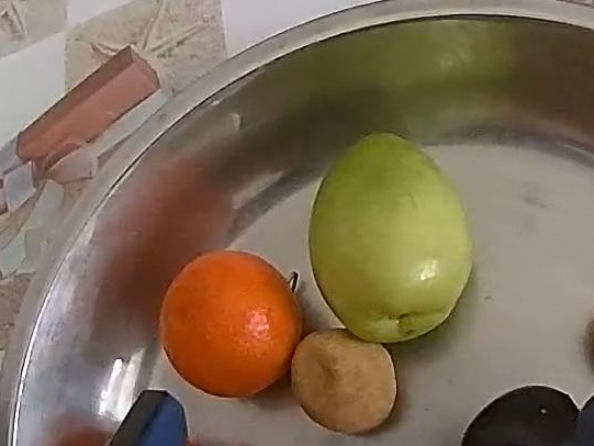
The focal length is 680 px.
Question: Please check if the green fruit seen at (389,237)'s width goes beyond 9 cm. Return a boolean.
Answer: false

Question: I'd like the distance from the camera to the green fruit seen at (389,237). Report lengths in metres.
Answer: 0.147

